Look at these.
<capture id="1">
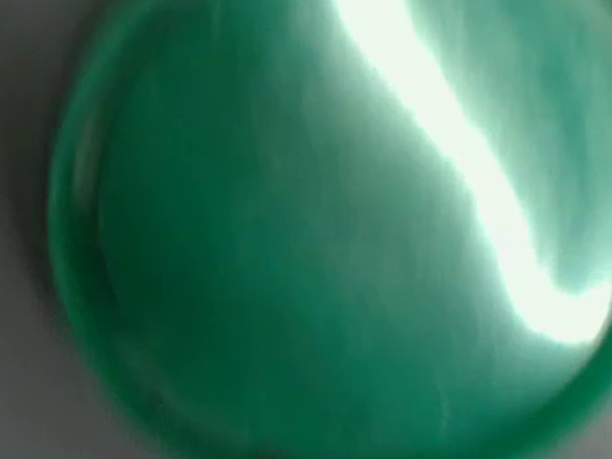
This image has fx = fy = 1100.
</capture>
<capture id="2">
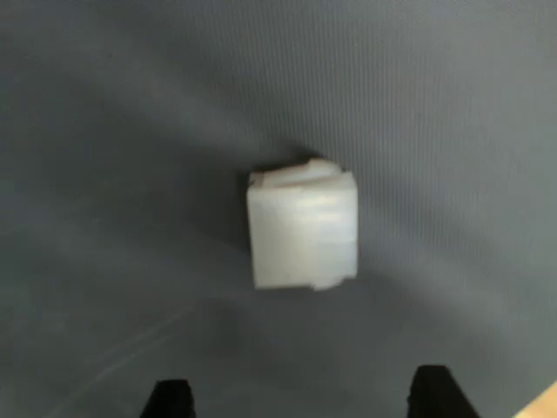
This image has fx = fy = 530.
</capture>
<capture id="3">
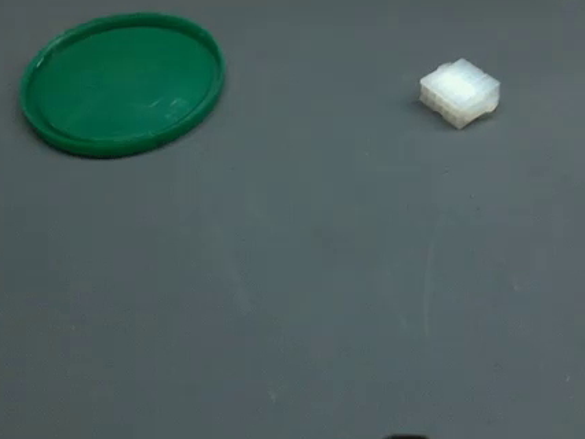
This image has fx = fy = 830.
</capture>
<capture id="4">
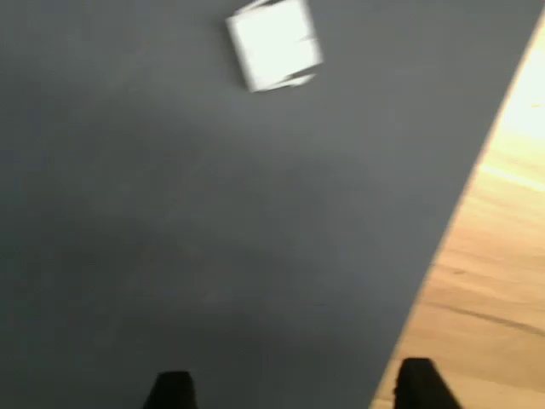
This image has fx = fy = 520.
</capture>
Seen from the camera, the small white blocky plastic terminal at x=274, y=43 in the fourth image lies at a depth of 173 millimetres.
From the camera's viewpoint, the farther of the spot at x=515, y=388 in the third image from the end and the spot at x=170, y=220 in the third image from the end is the spot at x=515, y=388 in the third image from the end.
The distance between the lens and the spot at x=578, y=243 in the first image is 161 millimetres.
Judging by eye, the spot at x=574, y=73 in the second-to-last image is 362 millimetres from the camera.
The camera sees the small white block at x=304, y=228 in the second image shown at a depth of 119 millimetres.
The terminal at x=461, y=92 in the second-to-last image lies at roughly 341 millimetres from the camera.
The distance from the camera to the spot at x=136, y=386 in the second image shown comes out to 152 millimetres.
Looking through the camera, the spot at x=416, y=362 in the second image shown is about 151 millimetres away.
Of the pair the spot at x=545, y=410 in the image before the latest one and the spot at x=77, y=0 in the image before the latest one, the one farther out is the spot at x=77, y=0 in the image before the latest one.
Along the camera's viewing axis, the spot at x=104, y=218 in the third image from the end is 130 millimetres out.
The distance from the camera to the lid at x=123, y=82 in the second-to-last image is 372 millimetres.
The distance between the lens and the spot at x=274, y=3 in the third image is 411 millimetres.
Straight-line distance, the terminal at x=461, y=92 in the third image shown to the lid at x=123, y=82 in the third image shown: 148 millimetres.
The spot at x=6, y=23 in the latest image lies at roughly 170 millimetres from the camera.
